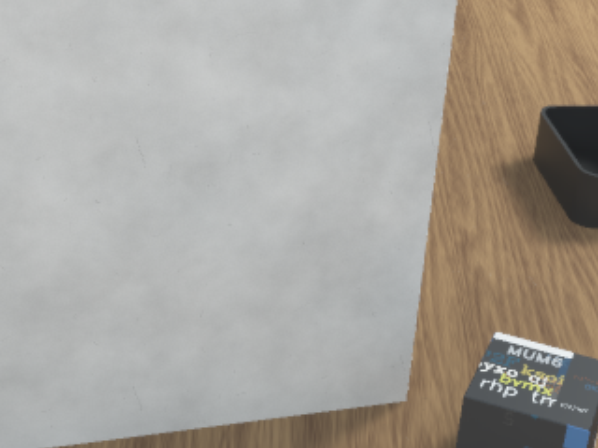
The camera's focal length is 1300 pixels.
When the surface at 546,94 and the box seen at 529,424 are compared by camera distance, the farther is the surface at 546,94.
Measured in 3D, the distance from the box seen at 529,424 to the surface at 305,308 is seventeen centimetres.
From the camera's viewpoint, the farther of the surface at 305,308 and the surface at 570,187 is the surface at 570,187.
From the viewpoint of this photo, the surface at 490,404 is eighty-two centimetres away.
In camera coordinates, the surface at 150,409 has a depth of eighty-eight centimetres.
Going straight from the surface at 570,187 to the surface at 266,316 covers forty-one centimetres.
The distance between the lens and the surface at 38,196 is seventy-eight centimetres.
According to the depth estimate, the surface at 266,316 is eighty-six centimetres from the camera.
